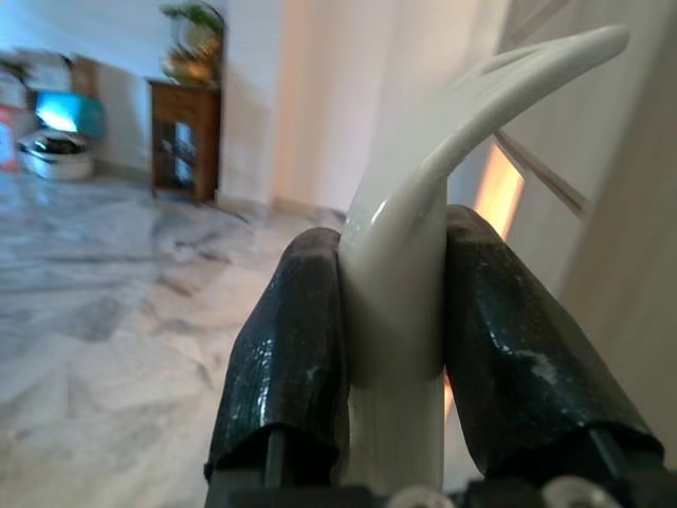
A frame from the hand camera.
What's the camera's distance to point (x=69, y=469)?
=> About 87.4 centimeters.
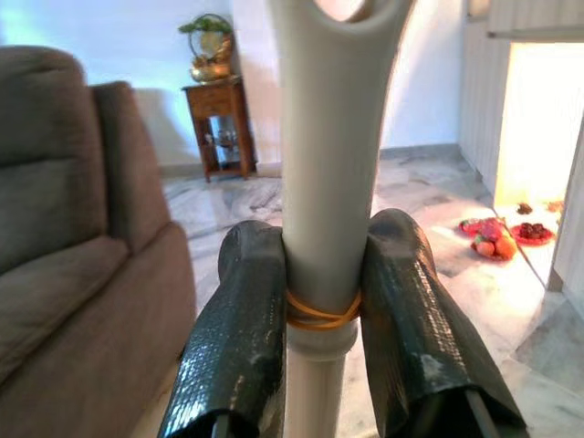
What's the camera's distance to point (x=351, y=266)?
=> About 8.4 centimeters.
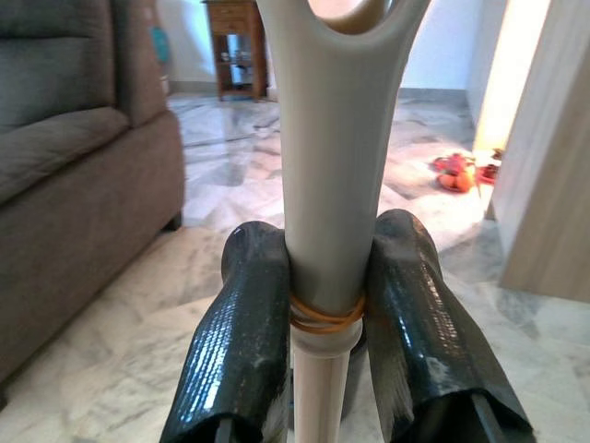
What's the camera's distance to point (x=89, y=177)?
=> About 93.6 centimeters.
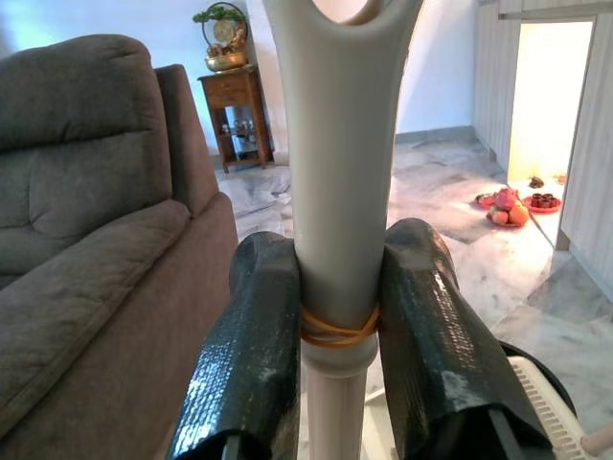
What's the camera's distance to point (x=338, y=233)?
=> About 7.8 centimeters.
